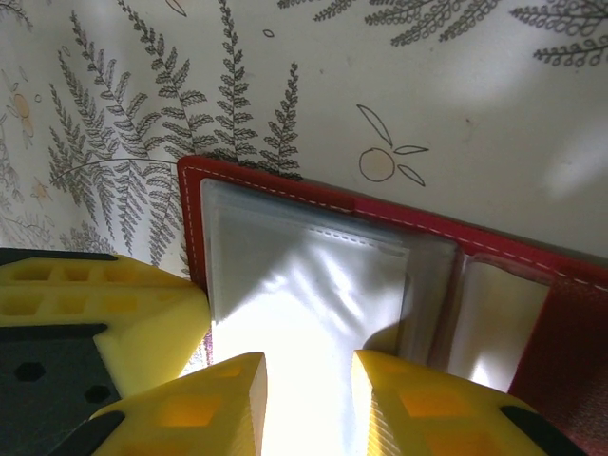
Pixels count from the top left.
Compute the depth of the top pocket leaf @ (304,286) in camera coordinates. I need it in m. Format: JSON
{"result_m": 0.101}

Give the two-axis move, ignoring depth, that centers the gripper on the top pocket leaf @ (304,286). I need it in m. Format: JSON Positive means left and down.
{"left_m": 0.002, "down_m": -0.014}

